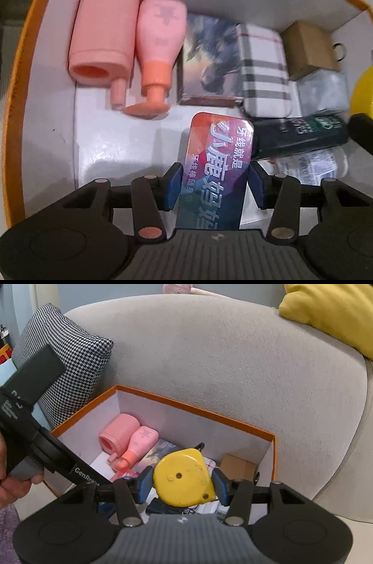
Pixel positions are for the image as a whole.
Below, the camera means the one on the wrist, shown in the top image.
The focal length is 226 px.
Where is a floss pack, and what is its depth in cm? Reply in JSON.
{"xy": [216, 168], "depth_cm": 12.5}
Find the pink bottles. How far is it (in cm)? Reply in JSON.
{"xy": [156, 44], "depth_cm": 15.6}
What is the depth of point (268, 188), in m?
0.100
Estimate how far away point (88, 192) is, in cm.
7.9
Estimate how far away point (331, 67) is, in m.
0.230
